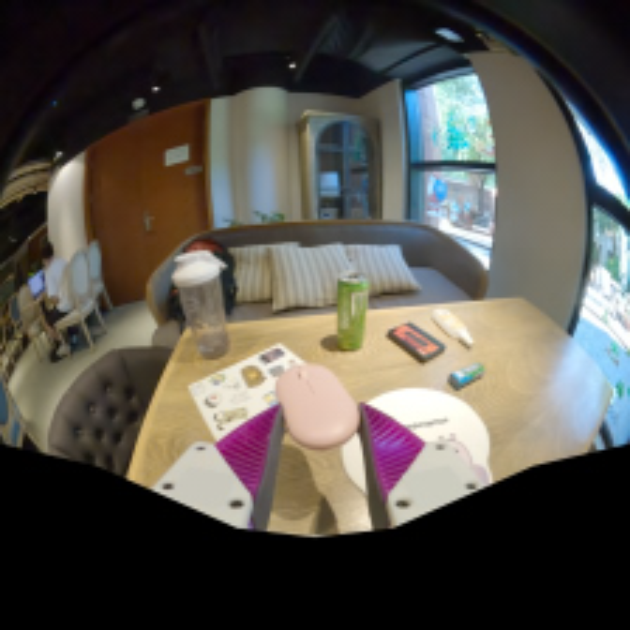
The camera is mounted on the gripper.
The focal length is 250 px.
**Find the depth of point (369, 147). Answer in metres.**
approximately 2.29 metres

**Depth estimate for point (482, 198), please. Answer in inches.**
approximately 53 inches

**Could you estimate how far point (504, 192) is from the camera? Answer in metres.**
approximately 0.98 metres

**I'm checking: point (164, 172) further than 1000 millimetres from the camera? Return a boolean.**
true

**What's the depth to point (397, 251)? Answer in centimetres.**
approximately 142 centimetres

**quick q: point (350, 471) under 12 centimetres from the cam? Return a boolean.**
false

